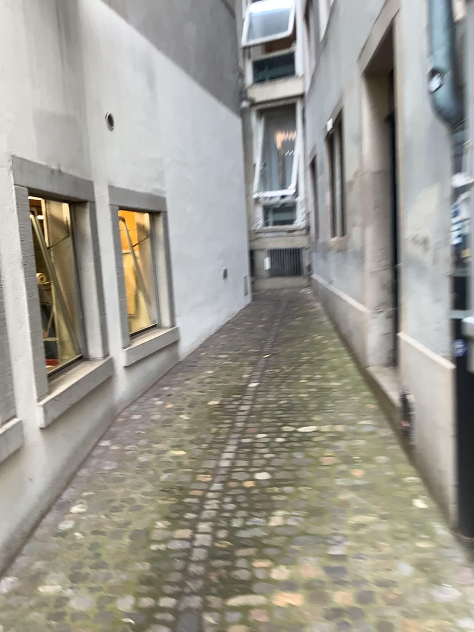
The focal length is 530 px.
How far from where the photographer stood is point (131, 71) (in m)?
4.72

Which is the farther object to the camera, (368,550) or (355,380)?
(355,380)

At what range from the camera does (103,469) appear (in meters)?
3.28

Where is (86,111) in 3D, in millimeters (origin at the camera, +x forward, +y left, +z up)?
(3812, 1083, 1434)

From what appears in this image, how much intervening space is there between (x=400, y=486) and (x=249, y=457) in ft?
3.07

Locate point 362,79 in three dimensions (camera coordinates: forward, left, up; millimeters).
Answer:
(4098, -988, 1791)

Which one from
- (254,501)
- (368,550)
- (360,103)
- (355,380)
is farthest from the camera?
(355,380)

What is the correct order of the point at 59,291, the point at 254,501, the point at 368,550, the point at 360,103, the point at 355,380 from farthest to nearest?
1. the point at 355,380
2. the point at 360,103
3. the point at 59,291
4. the point at 254,501
5. the point at 368,550

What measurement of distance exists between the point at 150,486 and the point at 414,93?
2588 millimetres

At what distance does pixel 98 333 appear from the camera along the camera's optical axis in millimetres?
4008

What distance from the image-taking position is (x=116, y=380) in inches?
161

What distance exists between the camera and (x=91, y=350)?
3.99 metres

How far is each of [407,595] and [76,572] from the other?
4.70ft

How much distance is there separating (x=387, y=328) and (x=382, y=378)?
1.16 feet

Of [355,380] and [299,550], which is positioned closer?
[299,550]

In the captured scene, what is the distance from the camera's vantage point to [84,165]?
12.2ft

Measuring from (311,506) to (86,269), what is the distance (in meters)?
2.33

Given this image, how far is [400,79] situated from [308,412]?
7.65ft

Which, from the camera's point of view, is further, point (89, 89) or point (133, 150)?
point (133, 150)

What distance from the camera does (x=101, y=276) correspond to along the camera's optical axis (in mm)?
3980

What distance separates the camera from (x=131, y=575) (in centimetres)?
235

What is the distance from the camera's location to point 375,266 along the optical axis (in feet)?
13.3

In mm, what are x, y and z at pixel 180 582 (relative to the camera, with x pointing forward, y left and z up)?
(2291, 243, -1191)
